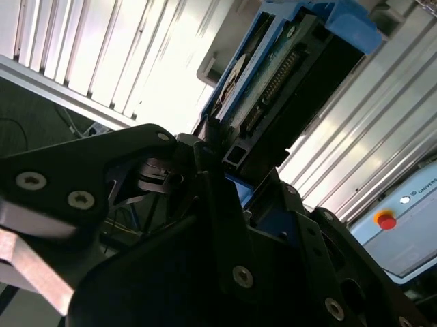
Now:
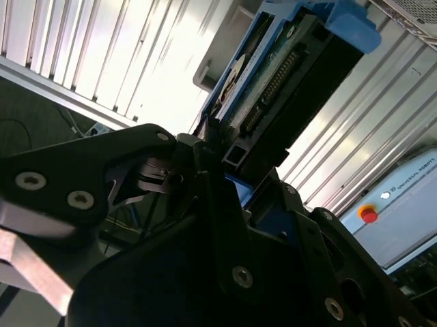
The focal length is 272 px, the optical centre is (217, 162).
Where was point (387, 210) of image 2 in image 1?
[406, 215]
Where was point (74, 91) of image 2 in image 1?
[67, 87]
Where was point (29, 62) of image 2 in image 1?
[17, 54]
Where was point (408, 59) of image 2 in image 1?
[435, 51]
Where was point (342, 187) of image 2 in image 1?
[356, 190]
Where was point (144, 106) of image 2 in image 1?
[144, 103]
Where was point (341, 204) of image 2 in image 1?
[355, 209]
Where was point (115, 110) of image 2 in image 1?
[111, 107]
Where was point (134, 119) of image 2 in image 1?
[133, 117]
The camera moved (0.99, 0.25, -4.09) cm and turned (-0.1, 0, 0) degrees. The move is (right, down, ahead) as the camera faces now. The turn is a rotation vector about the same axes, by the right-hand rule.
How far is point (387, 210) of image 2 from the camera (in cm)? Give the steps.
In image 1: (406, 215)
Lens distortion: small
With the camera's turn undone = (406, 215) rotated by (0.1, 0, 0) degrees = (406, 215)
Disparity in x = 406 - 387 = 19 px
Pixels from centre = 406 - 217 = 189 px
Depth = (focal length * move right - pixels from centre * move ahead) / disparity = (272 * 0.99 - 189 * (-4.09)) / 19 = (269.28 - (-773.01)) / 19 = 1042.29 / 19 = 54.9 cm
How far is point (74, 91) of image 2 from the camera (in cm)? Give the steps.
In image 1: (67, 87)
Lens distortion: small
With the camera's turn undone = (67, 87) rotated by (0.1, 0, 0) degrees = (67, 86)
Disparity in x = 67 - 74 = -7 px, too small to triangulate
Depth: about 48.8 cm
